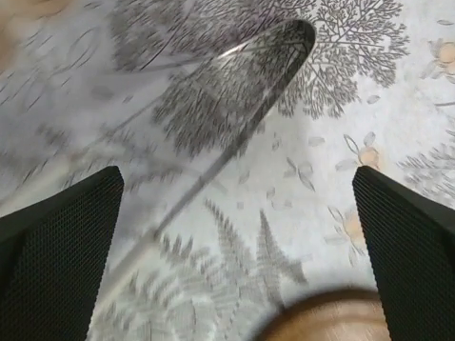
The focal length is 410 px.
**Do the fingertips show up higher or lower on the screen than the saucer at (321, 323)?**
higher

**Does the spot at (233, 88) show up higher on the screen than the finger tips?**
yes

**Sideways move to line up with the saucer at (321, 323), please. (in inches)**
1.7 in right

